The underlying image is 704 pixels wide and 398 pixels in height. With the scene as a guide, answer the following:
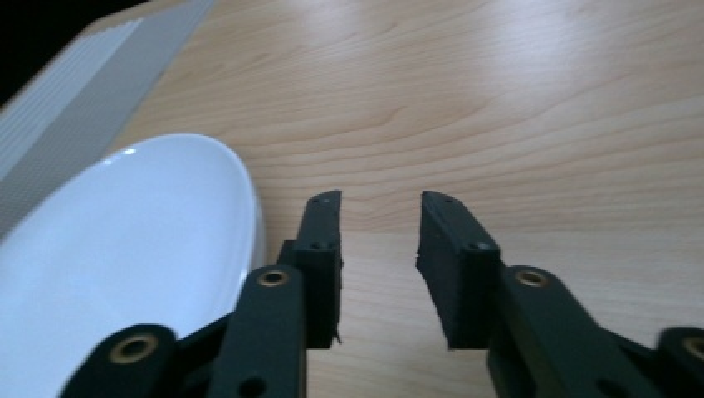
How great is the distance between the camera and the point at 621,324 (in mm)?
118

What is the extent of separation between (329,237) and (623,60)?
0.188 m

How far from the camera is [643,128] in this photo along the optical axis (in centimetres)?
15.4

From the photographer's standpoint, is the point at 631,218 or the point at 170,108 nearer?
the point at 631,218

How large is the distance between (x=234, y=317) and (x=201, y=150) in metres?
0.178

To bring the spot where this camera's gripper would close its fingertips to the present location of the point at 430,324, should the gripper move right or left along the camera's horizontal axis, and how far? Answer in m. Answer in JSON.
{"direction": "right", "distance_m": 0.022}

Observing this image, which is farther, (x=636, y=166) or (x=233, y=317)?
(x=636, y=166)

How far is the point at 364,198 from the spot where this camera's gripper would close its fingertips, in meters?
0.075

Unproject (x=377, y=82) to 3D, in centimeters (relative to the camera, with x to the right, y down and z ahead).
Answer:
(1.8, -7.7, 23.9)

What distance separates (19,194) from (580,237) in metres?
0.439

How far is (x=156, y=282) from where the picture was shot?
19.5cm

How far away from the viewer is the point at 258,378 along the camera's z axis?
0.161 ft

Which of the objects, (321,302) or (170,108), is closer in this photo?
(321,302)

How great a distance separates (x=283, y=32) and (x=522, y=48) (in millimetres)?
217

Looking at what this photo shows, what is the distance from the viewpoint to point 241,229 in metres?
0.179

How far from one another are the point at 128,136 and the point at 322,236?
0.316 meters

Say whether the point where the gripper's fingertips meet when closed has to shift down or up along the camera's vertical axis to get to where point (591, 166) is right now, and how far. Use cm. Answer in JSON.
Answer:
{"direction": "up", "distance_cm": 2.0}

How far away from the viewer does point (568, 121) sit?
16.9 cm

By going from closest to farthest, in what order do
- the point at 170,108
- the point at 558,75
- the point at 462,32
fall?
the point at 558,75 < the point at 462,32 < the point at 170,108

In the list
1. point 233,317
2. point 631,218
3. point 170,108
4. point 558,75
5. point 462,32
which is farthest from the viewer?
point 170,108

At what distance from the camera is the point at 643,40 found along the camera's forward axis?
0.181 m

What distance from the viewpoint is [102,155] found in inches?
12.56

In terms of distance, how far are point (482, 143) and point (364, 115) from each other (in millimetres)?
76

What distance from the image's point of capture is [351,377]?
0.138 metres

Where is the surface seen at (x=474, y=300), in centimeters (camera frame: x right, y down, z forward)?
(2.5, 2.1, 7.4)

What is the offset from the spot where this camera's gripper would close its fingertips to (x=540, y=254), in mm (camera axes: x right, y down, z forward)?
(65, 15, 27)

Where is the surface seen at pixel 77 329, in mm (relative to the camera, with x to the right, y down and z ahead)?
(-148, 71, 194)
